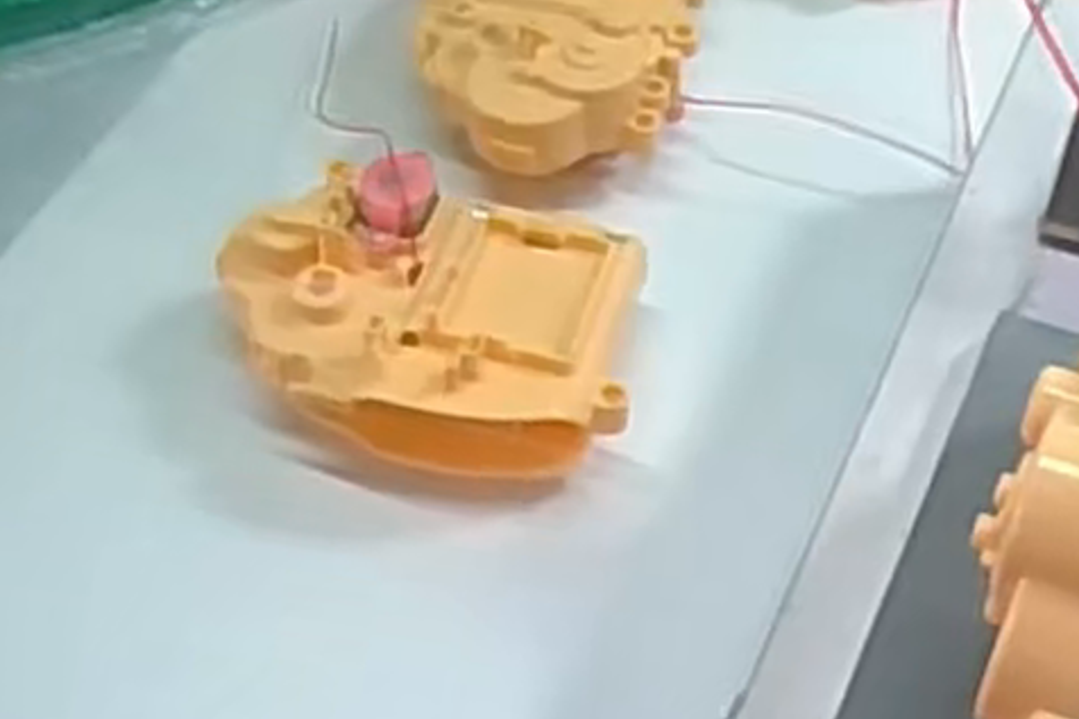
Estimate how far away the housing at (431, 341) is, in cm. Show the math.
Edge pixels: (217, 276), (643, 276)
True size ~ 10.0 cm
Size in the image = 643 - 217 = 426 px
Focal length ~ 1710 px
Depth = focal length * true size / size in the image = 1710 * 10.0 / 426 = 40.1 cm
